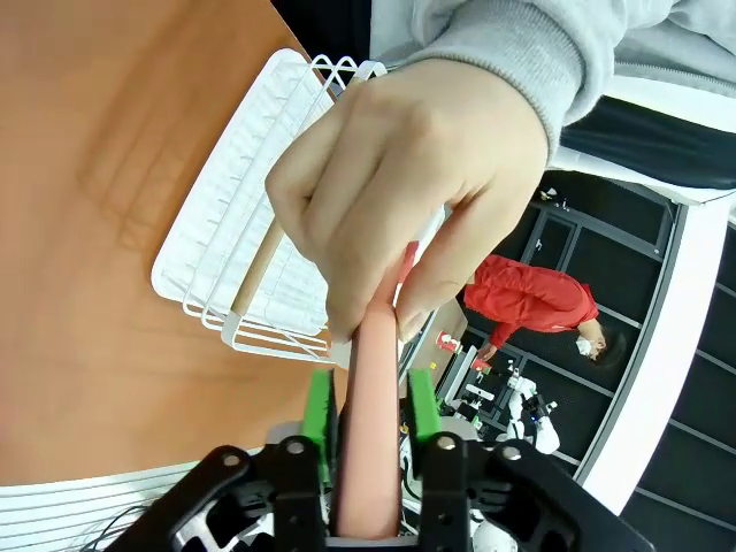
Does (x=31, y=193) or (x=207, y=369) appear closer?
(x=31, y=193)

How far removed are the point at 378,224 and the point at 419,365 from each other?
2.04 meters

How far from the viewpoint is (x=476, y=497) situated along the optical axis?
9.6 centimetres

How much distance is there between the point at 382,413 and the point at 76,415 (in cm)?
40.7

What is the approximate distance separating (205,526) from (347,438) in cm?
4.7

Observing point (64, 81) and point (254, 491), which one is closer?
point (254, 491)

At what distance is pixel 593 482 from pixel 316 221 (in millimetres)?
4898

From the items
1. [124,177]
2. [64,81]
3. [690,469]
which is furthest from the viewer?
[690,469]

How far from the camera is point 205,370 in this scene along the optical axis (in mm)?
534

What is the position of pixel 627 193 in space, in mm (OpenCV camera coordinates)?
(3163, -1078, 4321)

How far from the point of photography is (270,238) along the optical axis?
347mm

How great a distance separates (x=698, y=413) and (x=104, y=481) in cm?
510.1

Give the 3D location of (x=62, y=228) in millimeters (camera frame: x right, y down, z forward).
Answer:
(-256, -45, 283)

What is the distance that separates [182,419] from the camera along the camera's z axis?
0.52m

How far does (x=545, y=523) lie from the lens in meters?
0.08

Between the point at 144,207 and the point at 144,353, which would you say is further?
the point at 144,353

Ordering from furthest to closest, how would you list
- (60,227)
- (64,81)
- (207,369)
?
1. (207,369)
2. (60,227)
3. (64,81)

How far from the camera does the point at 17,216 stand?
0.786 ft

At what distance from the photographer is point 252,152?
0.45m

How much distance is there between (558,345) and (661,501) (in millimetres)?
2317

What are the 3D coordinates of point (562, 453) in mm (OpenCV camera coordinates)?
(2206, 1937, 4085)

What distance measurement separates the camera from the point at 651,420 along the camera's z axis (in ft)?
11.79

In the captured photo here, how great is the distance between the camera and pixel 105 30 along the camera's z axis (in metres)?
0.24
